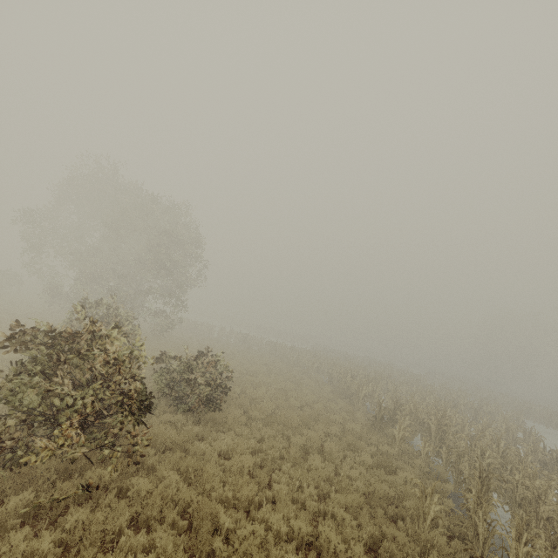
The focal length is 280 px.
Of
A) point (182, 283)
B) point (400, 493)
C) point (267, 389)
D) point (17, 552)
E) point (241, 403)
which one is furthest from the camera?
point (182, 283)

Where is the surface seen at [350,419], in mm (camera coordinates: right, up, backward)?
(3446, -6746, -13367)

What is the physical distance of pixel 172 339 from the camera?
25906 mm

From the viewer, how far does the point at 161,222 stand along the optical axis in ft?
82.3

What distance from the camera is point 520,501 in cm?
856

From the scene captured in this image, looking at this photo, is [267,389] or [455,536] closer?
[455,536]

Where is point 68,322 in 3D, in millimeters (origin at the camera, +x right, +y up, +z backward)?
(-9304, -1907, -12328)

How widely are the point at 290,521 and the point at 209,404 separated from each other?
5.72 m

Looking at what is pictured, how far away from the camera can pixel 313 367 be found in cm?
2508

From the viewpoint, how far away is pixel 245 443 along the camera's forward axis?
9.06 meters

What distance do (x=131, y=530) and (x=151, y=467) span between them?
1.80 metres

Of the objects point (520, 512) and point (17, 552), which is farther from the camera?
point (520, 512)

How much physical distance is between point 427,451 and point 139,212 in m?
24.5

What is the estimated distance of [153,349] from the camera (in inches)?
763

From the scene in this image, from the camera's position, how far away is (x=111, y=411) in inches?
264

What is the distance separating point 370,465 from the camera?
9852 millimetres

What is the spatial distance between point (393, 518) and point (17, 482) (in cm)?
879

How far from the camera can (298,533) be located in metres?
6.00

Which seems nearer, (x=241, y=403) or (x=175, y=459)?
(x=175, y=459)

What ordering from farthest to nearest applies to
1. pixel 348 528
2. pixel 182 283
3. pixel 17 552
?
pixel 182 283 → pixel 348 528 → pixel 17 552

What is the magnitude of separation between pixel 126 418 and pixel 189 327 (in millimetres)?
30230

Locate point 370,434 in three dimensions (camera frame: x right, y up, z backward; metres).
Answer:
(4.13, -7.06, -12.65)
